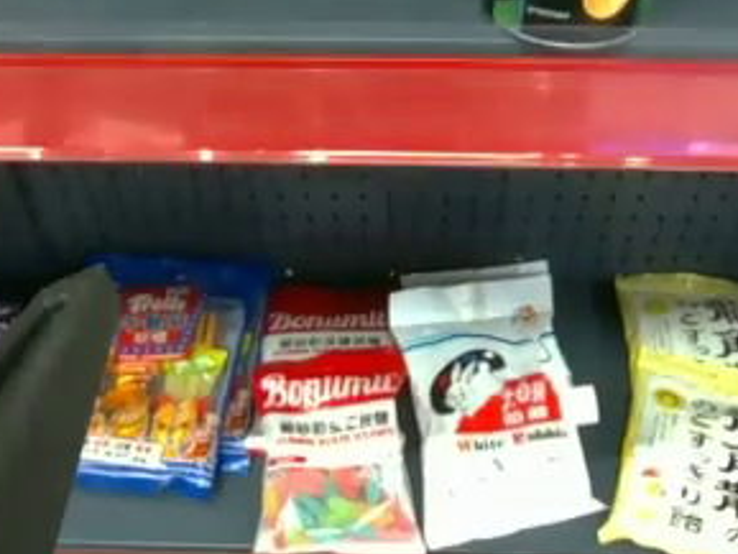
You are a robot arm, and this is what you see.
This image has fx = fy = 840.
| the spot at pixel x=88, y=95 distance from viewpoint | 32.5 cm |
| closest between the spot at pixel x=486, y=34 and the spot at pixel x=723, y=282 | the spot at pixel x=486, y=34 |
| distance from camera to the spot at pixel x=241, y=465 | 66.0 cm |
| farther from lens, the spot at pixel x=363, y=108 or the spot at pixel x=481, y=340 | the spot at pixel x=481, y=340 |
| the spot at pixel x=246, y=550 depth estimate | 61.3 cm |
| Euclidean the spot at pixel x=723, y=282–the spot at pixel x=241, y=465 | 47.4 cm |
